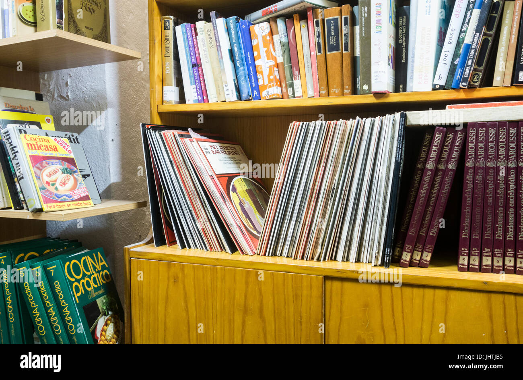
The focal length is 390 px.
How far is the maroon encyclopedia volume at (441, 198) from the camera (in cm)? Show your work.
Edges: (462, 129), (424, 267)
Physical size ≈ 33.4 cm
Size in the image = √((462 − 424)² + (267 − 129)²) = 143 px
Depth = focal length × physical size / size in the image = 390 × 33.4 / 143 = 91.1 cm
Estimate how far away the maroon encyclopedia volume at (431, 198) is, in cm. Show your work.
Edges: (452, 127), (414, 266)
Physical size ≈ 34.0 cm
Size in the image = √((452 − 414)² + (266 − 127)²) = 144 px
Depth = focal length × physical size / size in the image = 390 × 34.0 / 144 = 92.1 cm
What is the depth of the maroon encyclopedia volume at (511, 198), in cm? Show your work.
Edges: (511, 122), (509, 273)
Physical size ≈ 33.3 cm
Size in the image = √((511 − 509)² + (273 − 122)²) = 151 px
Depth = focal length × physical size / size in the image = 390 × 33.3 / 151 = 86.0 cm
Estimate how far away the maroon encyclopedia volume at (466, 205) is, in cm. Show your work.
Edges: (473, 122), (462, 271)
Physical size ≈ 34.2 cm
Size in the image = √((473 − 462)² + (271 − 122)²) = 149 px
Depth = focal length × physical size / size in the image = 390 × 34.2 / 149 = 89.5 cm
